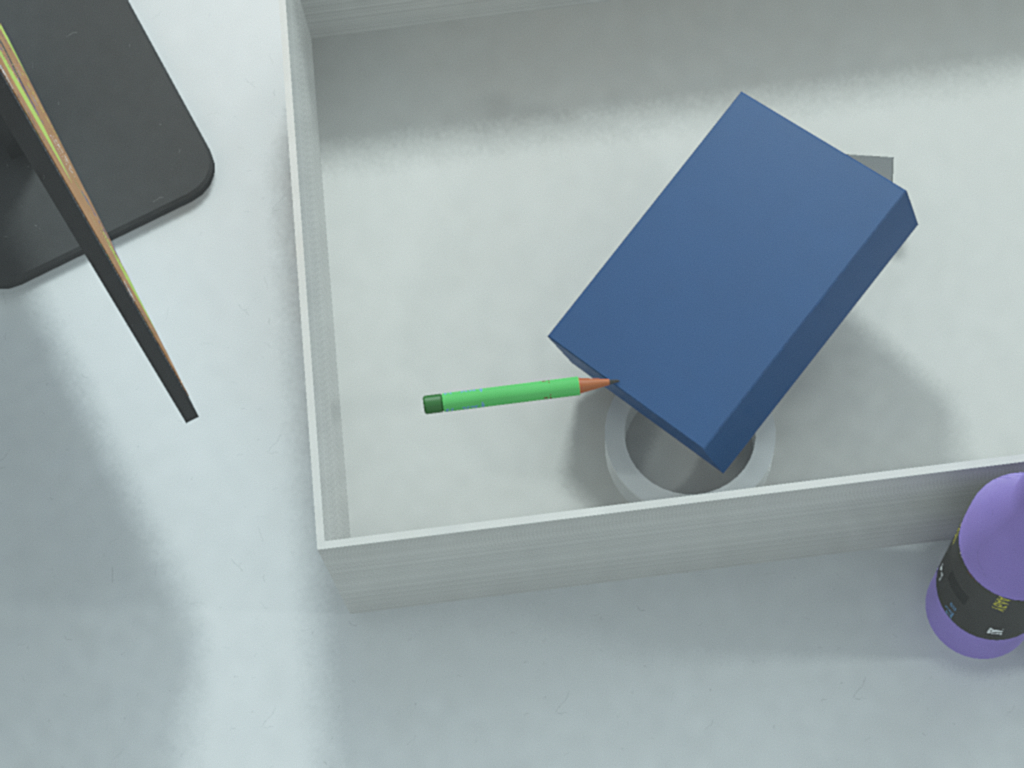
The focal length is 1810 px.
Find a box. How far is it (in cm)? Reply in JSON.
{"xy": [735, 279], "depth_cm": 100.6}
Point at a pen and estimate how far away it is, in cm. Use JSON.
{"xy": [511, 394], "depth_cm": 100.4}
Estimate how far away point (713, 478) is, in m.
1.062
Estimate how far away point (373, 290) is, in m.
1.124
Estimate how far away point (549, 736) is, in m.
1.010
